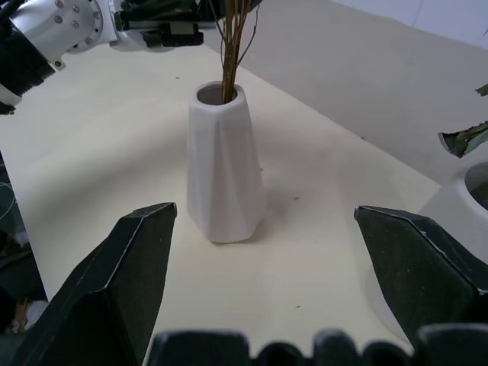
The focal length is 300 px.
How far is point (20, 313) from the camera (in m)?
0.937
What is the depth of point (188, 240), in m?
0.301
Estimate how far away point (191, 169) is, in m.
0.252
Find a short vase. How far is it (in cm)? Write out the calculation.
Position in the image: (225, 167)
Edges: (188, 168), (256, 156)
Apparent size = √((256 - 188)² + (168 - 156)²) = 69 px
True size ≈ 5.8 cm
Depth = focal length × true size / apparent size = 300 × 5.8 / 69 = 25.2 cm
